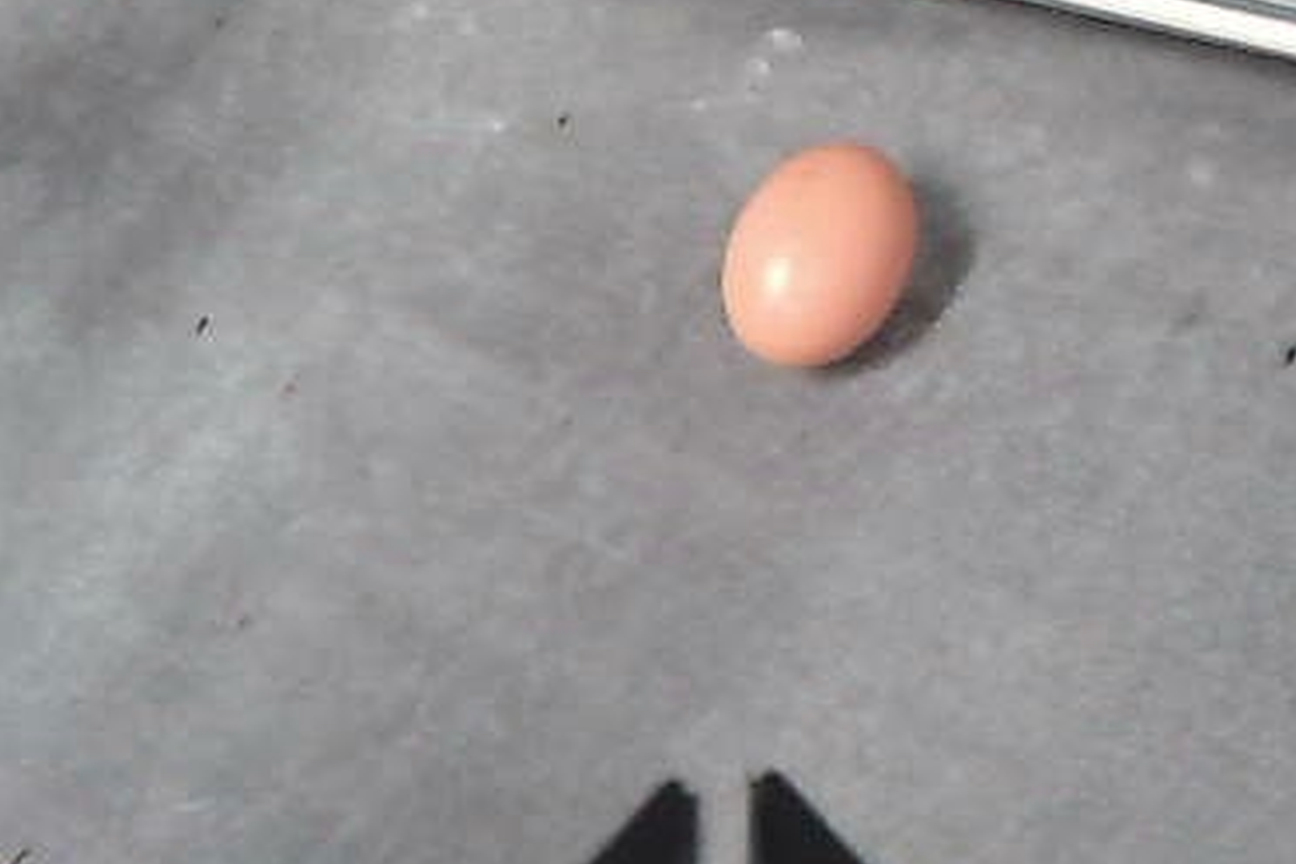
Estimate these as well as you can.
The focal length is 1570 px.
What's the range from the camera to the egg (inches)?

14.4 inches

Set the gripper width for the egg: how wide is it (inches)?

1.7 inches

